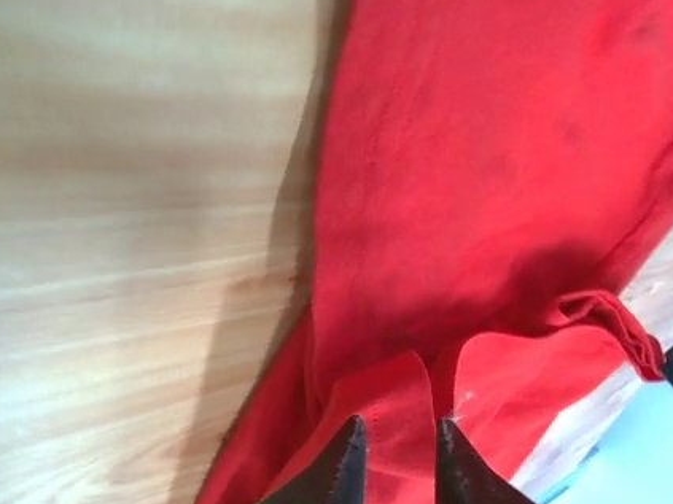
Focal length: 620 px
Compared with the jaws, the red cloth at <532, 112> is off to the right.
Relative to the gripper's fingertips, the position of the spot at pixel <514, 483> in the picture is lower.
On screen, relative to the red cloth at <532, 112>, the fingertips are lower.
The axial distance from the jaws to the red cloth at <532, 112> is 10.0 centimeters.
